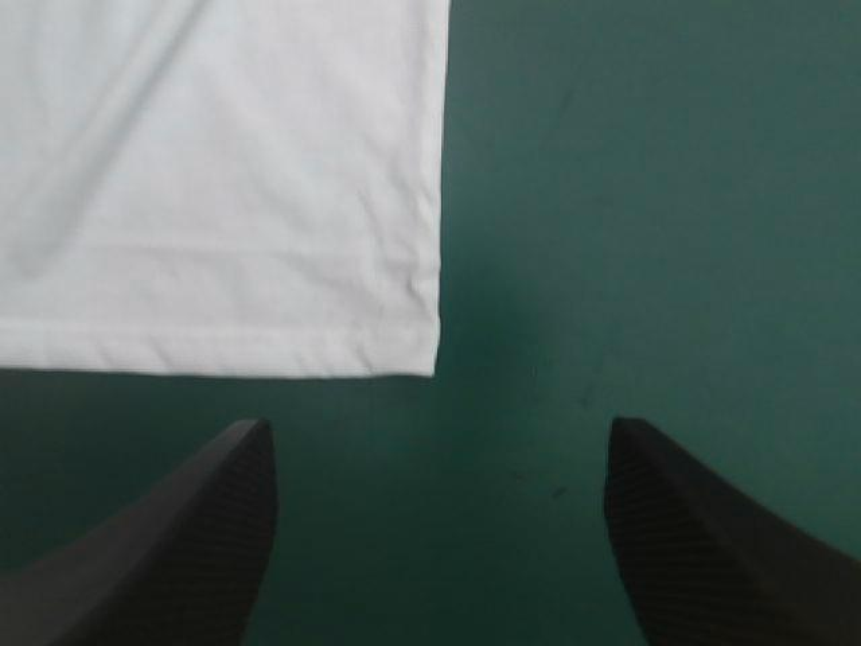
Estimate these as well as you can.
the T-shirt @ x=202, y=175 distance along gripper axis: 180 millimetres
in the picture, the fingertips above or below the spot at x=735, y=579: Above
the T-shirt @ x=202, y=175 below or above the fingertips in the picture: Above
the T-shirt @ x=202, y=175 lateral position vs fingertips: Left by 98 millimetres
